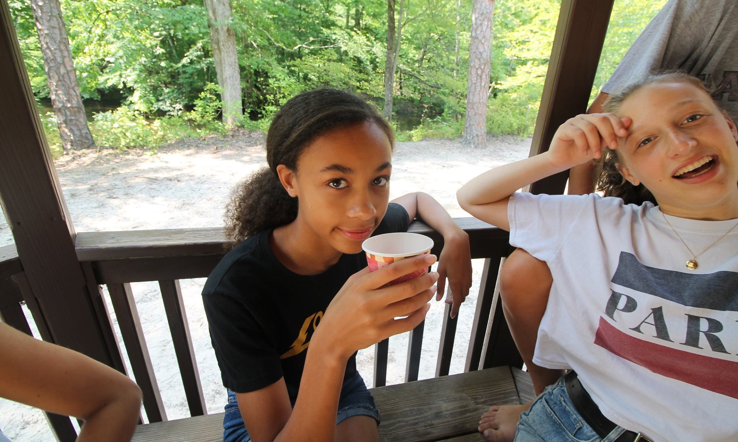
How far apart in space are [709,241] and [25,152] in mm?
2137

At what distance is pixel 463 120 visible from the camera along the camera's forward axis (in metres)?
7.82

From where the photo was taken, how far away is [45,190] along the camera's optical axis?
4.00 ft

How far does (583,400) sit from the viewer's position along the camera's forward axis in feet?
4.11

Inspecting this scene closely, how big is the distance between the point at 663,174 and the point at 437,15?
779 cm

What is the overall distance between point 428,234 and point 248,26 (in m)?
7.84

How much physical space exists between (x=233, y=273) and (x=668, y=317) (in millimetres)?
1307

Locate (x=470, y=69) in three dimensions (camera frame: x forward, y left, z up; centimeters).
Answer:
(704, -194, 290)

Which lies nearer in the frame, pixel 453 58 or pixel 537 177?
pixel 537 177

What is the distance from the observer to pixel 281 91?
760cm

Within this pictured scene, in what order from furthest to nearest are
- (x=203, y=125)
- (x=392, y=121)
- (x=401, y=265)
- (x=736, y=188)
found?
(x=203, y=125) → (x=392, y=121) → (x=736, y=188) → (x=401, y=265)

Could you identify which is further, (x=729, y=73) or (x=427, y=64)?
(x=427, y=64)

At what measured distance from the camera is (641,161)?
1.16 meters

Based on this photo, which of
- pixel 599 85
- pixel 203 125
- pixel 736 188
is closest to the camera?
pixel 736 188

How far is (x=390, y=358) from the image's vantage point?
4109 millimetres

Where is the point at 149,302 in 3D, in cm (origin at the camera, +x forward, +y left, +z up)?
(436, 260, -96)

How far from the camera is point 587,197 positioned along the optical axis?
1364mm

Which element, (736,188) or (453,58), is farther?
(453,58)

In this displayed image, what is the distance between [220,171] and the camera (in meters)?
6.93

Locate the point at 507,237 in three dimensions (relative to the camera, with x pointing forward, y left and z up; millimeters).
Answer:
(1694, -637, -75)

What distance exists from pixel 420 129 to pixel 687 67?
6461 mm

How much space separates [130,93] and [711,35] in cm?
1017

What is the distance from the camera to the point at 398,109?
775 centimetres
